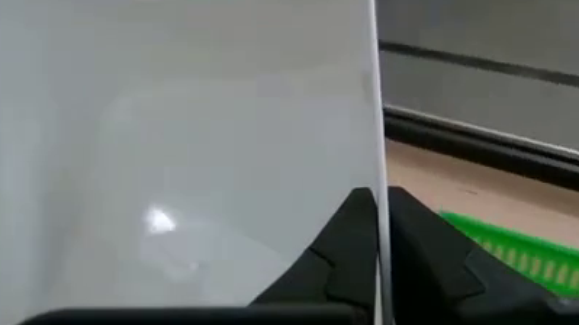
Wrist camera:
<question>What's the camera's distance to the green basket at (x=544, y=256)? A rough figure will do.</question>
<answer>27 cm</answer>
<question>What's the camera's distance to pixel (x=421, y=266)? A rough figure will do.</question>
<answer>7 cm</answer>
<question>What's the camera's distance to pixel (x=491, y=163)? A rough figure will do.</question>
<answer>38 cm</answer>
<question>What's the camera's distance to pixel (x=272, y=22)? A rough figure will do.</question>
<answer>21 cm</answer>
